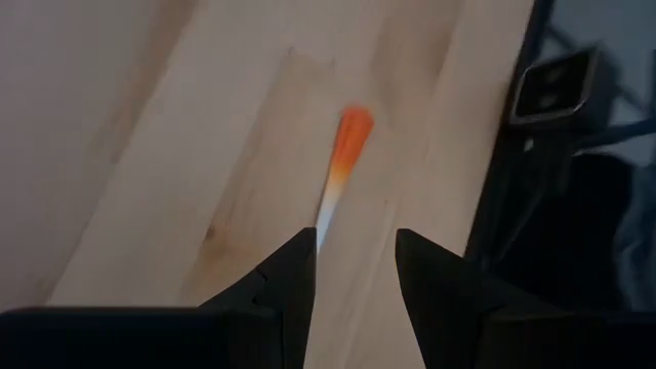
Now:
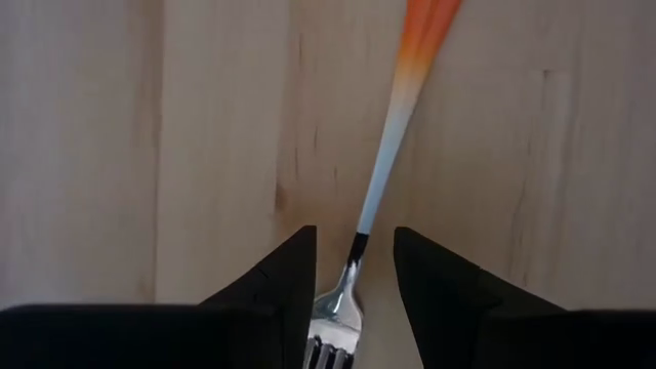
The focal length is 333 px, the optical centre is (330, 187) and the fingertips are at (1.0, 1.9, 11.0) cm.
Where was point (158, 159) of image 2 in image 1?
[114, 173]
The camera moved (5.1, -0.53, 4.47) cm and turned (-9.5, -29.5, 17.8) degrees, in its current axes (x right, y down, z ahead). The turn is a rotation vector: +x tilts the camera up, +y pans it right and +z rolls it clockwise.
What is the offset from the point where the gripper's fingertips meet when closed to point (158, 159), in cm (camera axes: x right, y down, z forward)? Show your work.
In image 1: (114, 173)
Lens distortion: small
With the camera's turn undone = (114, 173) rotated by (9.5, 29.5, -17.8) degrees = (304, 156)
Shift in x = 304 − 158 = 146 px
Pixels from centre = 304 − 330 = -26 px
Depth = (focal length × move right − pixels from centre × move ahead) ÷ shift = (333 × 5.1 − (-26) × 4.47) ÷ 146 = (1698.3 − (-116.22)) ÷ 146 = 1814.52 ÷ 146 = 12.4 cm
Right of the camera = (x − centre x) × depth ÷ focal length = (158 − 330) × 12.4 ÷ 333 = -6.4 cm
Down from the camera = (y − centre y) × depth ÷ focal length = (159 − 187) × 12.4 ÷ 333 = -1.0 cm
From the fingertips = (right, down, depth) − fingertips = (-6.4, -1.0, 12.4) − (1.0, 1.9, 11.0) = (-7.4, -2.9, 1.4) cm
If I closed now, would that point be between the fingertips? no
